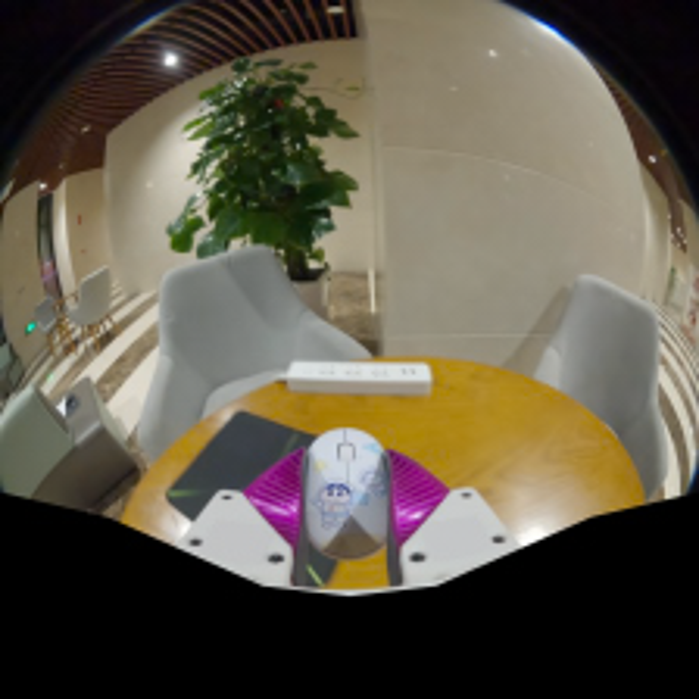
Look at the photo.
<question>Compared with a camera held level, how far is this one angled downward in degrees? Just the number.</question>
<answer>34</answer>
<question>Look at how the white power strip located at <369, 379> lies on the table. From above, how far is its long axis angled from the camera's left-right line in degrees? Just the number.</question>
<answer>5</answer>
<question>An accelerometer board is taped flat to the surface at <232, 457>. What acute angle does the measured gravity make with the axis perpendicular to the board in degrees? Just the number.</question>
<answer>0</answer>
